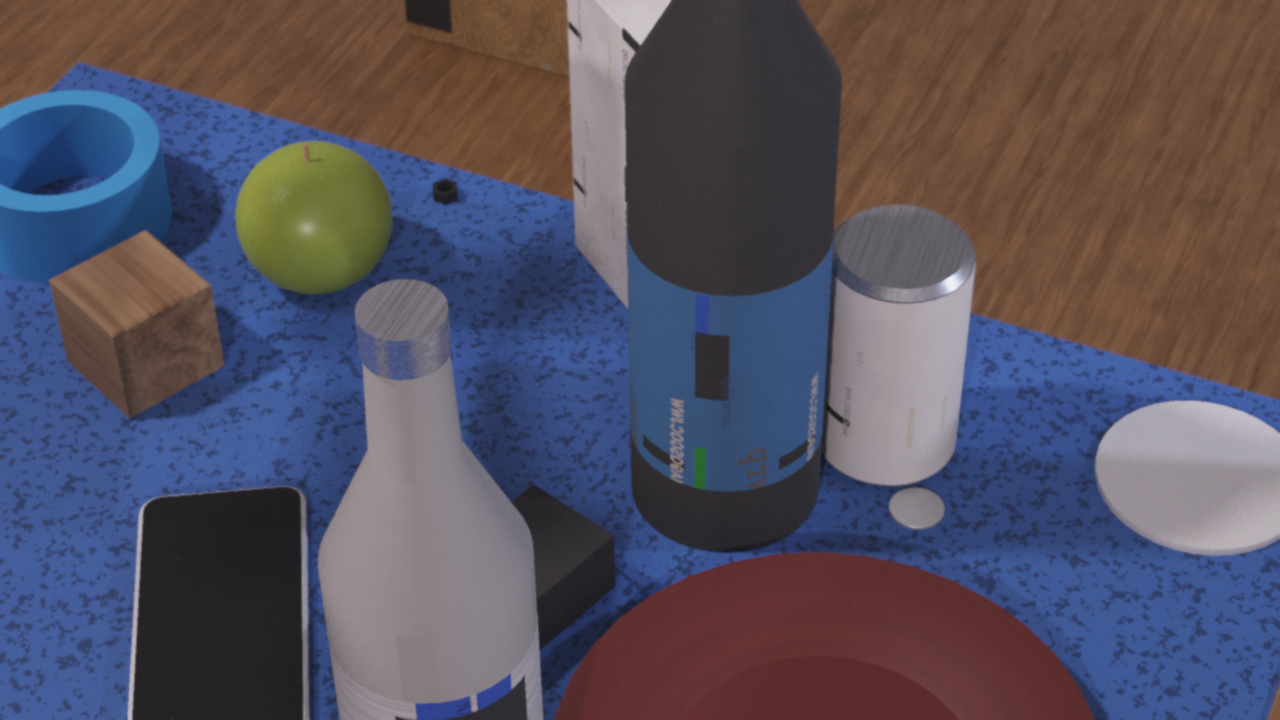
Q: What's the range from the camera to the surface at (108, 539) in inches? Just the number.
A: 44.6
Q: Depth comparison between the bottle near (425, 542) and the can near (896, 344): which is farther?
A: can
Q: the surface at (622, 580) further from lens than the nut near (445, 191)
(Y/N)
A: N.
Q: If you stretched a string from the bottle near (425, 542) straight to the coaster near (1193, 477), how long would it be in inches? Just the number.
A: 18.1
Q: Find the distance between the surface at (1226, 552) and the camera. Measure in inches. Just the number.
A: 44.0
